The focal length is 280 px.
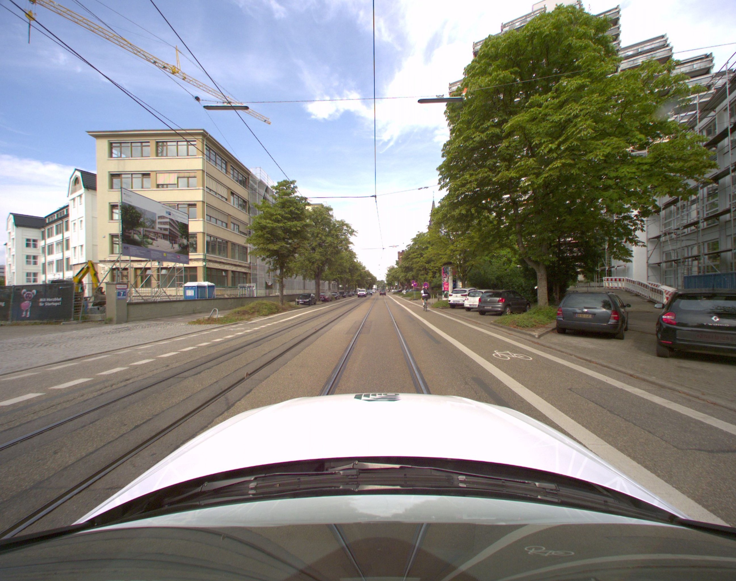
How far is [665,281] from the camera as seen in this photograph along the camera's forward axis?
2173 cm

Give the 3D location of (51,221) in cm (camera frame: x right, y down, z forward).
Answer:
(-7404, -1532, 6346)

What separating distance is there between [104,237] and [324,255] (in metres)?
27.1

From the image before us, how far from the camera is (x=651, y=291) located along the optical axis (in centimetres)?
1822

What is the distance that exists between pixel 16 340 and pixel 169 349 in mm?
6452

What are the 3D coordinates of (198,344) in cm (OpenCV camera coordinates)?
(-525, 165, 826)

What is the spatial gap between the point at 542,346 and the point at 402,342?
12.3ft

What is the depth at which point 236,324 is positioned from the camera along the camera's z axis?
14.9m

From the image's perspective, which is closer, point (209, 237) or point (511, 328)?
point (511, 328)

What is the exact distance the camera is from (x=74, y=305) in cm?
1337

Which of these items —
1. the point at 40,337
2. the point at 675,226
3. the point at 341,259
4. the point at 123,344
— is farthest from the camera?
the point at 341,259

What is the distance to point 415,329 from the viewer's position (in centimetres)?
1060

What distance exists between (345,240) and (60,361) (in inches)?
1184

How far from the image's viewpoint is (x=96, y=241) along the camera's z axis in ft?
139

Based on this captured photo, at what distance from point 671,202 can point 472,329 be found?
20.8 meters

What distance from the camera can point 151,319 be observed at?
50.4 ft

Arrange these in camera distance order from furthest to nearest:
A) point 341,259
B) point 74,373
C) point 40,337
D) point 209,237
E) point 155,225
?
1. point 341,259
2. point 209,237
3. point 155,225
4. point 40,337
5. point 74,373

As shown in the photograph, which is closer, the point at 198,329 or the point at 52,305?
the point at 198,329

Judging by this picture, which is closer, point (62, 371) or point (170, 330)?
point (62, 371)

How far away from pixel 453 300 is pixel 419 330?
12.3 m

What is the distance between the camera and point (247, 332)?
10752 millimetres

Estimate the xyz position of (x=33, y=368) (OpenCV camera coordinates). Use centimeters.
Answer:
(-758, 177, 616)

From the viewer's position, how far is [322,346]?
7396mm
